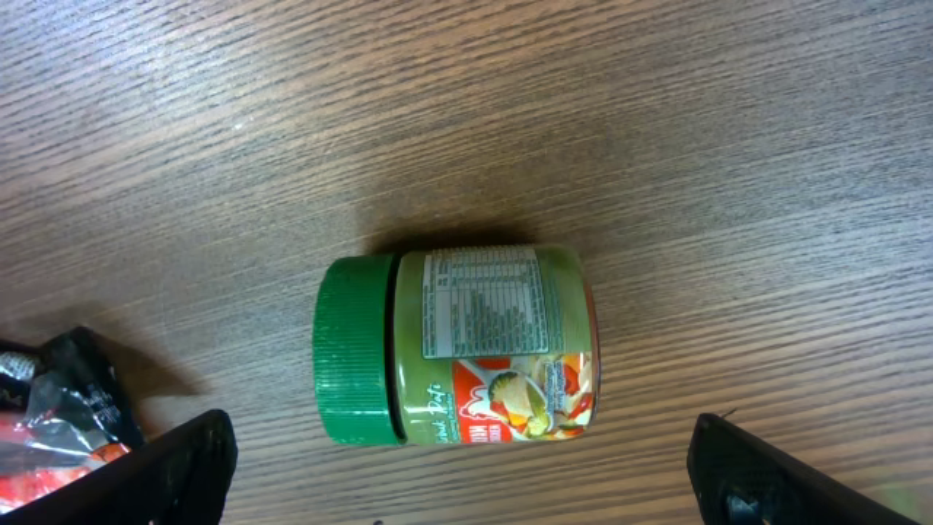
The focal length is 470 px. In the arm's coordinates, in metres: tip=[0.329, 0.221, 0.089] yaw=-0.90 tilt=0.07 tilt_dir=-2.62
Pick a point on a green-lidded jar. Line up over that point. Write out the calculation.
Green-lidded jar: pixel (455, 346)
Spot straight below the gripper: (463, 298)
Gap right in the image ≈ -0.002 m
Gap up in the image ≈ -0.010 m
Image right, in the arm's axes = (cos(yaw), sin(yaw)) = (cos(-0.90), sin(-0.90)) = (0.622, -0.783)
Image up, in the arm's axes = (-sin(yaw), cos(yaw)) = (0.783, 0.622)
Move = gap right · image right + gap up · image up = -0.002 · (0.622, -0.783) + (-0.010) · (0.783, 0.622) = (-0.009, -0.005) m
Goal = tip + move = (0.329, 0.221) + (-0.009, -0.005) = (0.320, 0.216) m
Length of the move = √((-0.009)² + (-0.005)²) = 0.010 m
Lined up before moving (within 0.02 m)? 0.010 < 0.02, so yes
